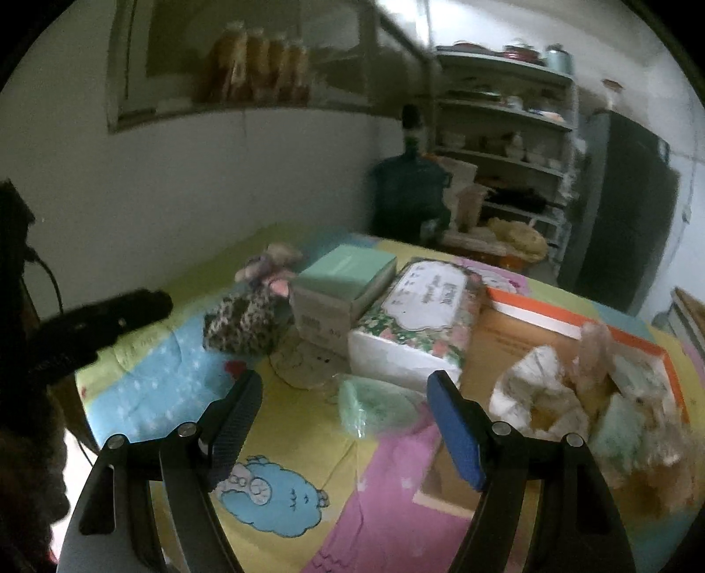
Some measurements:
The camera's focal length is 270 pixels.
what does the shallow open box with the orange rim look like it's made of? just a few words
probably cardboard
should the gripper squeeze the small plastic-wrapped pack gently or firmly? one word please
gently
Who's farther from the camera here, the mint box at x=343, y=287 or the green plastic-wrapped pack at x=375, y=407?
mint box
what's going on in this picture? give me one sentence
a gripper is reaching over a table with a colorful cartoon-patterned cover, with boxes, a leopard-print item and a shallow open box of crumpled things on it, and shelves in the background.
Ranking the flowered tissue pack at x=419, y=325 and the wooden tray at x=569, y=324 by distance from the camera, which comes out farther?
wooden tray
